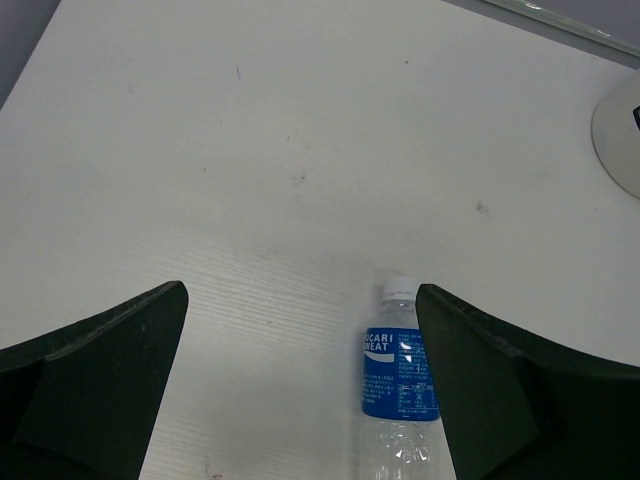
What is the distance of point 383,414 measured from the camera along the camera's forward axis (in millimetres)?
291

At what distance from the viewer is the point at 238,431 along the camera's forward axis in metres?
0.321

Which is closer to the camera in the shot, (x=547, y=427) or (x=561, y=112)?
(x=547, y=427)

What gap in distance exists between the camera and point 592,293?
0.403 meters

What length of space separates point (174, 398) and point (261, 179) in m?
0.209

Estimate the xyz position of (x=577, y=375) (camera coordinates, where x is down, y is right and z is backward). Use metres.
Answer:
(0.020, 0.041, -0.061)

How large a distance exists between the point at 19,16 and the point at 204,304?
0.353 m

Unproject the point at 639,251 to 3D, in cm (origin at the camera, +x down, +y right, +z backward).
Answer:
(0.6, 35.6, -42.5)

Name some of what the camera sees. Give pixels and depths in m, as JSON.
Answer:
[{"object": "blue-label Pocari Sweat bottle", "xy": [400, 385], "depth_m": 0.292}, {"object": "white table", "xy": [250, 150], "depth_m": 0.385}]

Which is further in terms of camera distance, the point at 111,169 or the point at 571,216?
the point at 571,216

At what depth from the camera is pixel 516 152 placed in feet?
1.420

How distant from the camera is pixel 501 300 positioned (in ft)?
1.265

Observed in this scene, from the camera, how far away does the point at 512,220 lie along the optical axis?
1.346ft

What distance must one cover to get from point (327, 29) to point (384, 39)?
6.7cm

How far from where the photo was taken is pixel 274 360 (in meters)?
0.339

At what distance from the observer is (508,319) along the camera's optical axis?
1.252ft

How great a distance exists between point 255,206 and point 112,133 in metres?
0.153

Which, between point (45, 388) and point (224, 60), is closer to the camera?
point (45, 388)
